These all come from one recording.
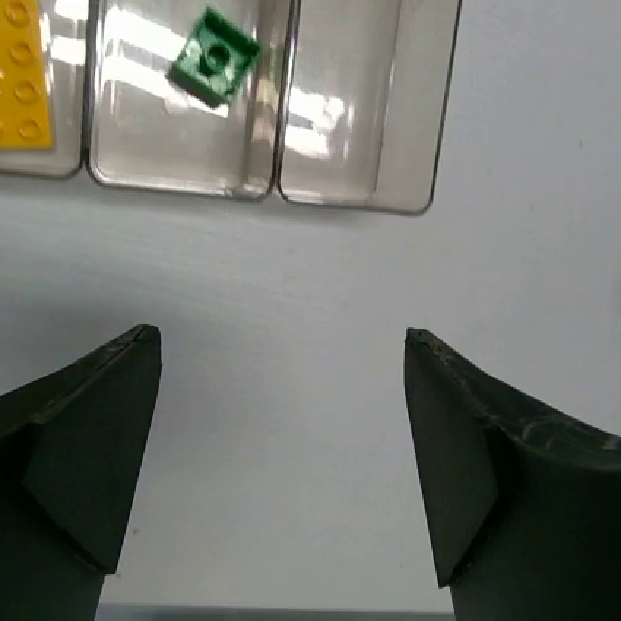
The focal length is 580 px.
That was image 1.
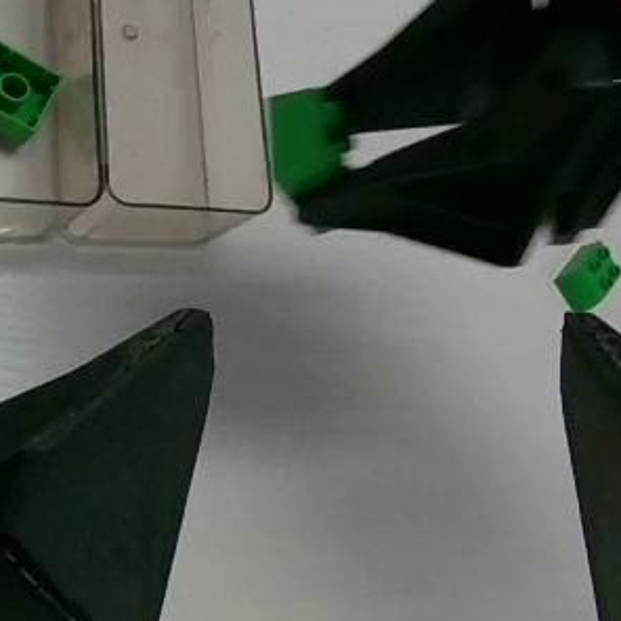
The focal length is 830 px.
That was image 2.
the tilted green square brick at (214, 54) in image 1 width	3.2 centimeters.
